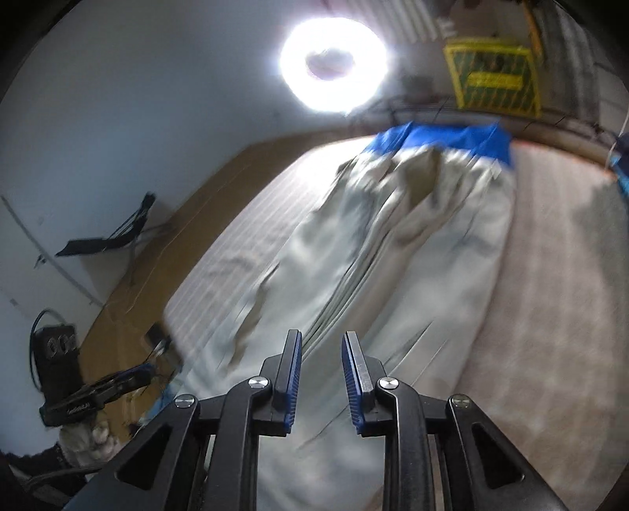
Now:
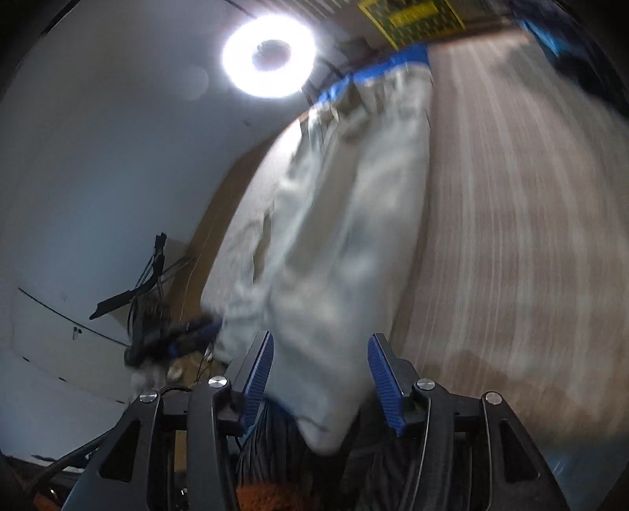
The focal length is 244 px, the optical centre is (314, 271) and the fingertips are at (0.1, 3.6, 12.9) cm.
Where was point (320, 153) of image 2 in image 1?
[357, 237]
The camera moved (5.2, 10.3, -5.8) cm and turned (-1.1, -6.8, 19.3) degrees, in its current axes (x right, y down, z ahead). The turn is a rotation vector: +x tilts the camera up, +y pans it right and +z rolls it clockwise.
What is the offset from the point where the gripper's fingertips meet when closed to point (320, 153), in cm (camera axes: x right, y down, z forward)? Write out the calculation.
In image 1: (357, 237)
Lens distortion: too large to triangulate
Depth by eye ≈ 30.0 cm
Right of the camera ≈ 0.8 cm
Down from the camera ≈ -15.8 cm
Offset = (right, down, depth) − fingertips = (0.8, -15.8, 30.0) − (0.1, 3.6, 12.9) = (0.7, -19.4, 17.1) cm
If I closed now, would that point be between the fingertips? no
